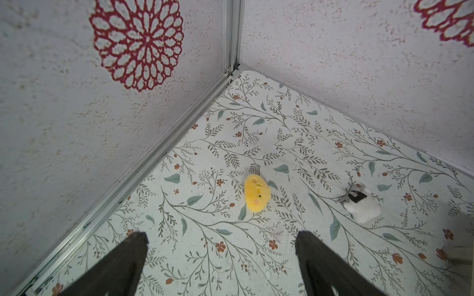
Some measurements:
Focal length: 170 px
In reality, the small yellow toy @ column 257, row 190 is 0.05 m wide.
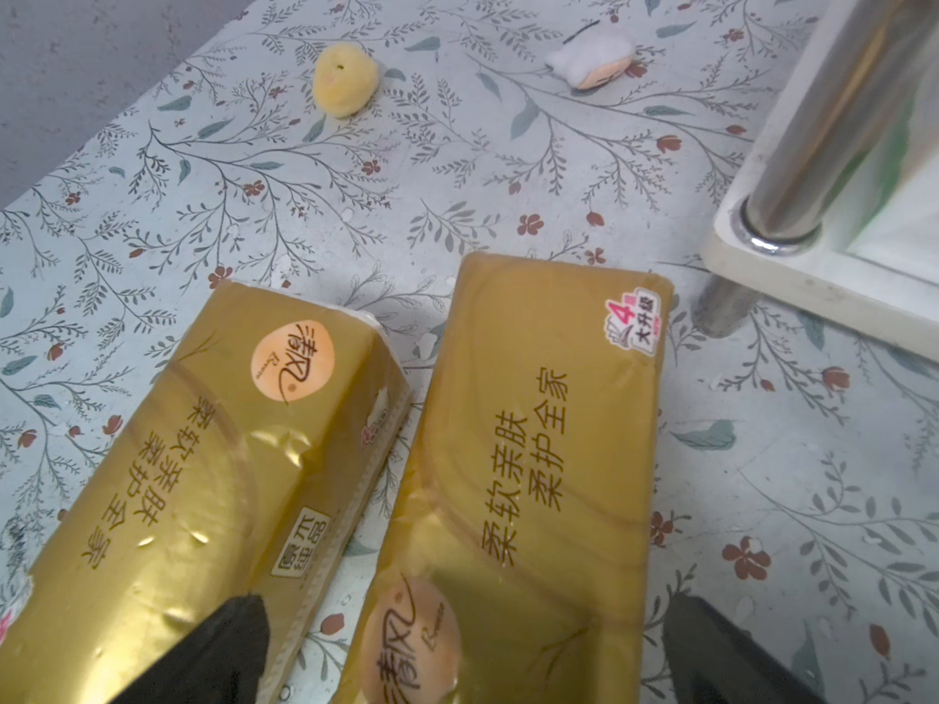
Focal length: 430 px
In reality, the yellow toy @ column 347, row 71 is 0.05 m wide.
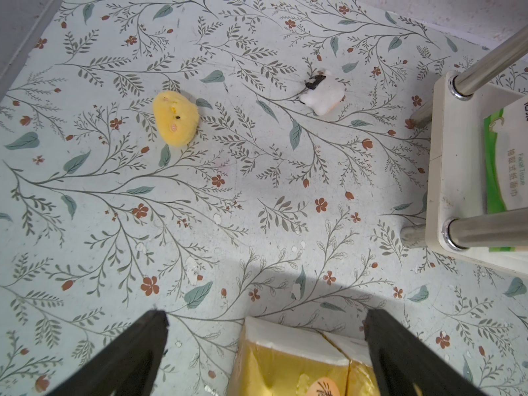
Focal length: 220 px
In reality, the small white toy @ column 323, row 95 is 0.05 m wide.
